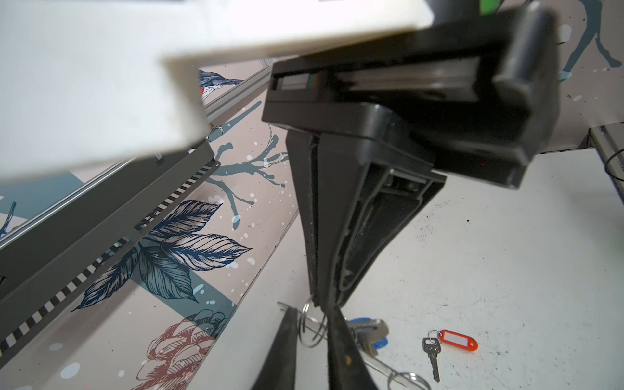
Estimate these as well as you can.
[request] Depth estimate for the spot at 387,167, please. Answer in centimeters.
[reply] Somewhere near 7.1 centimeters.
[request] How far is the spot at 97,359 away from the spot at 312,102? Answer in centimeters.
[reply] Straight line: 64.0 centimeters.
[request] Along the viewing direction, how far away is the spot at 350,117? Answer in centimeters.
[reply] Somewhere near 6.7 centimeters.
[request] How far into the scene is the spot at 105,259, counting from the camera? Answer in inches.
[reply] Around 13.7 inches.
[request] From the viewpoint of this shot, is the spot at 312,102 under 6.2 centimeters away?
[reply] no
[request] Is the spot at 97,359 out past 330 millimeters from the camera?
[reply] yes
